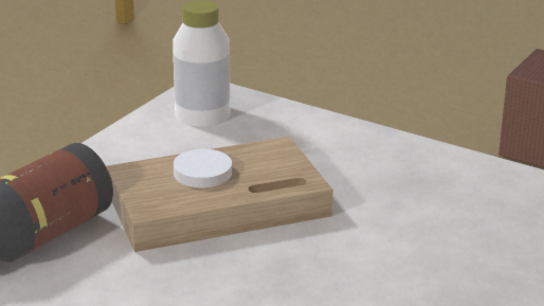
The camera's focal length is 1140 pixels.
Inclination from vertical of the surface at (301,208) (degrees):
0°
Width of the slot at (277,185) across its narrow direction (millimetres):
11 mm
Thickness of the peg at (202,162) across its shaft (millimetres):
44 mm
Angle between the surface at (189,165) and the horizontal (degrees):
0°
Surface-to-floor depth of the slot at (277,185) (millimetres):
6 mm
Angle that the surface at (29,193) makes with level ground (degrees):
34°
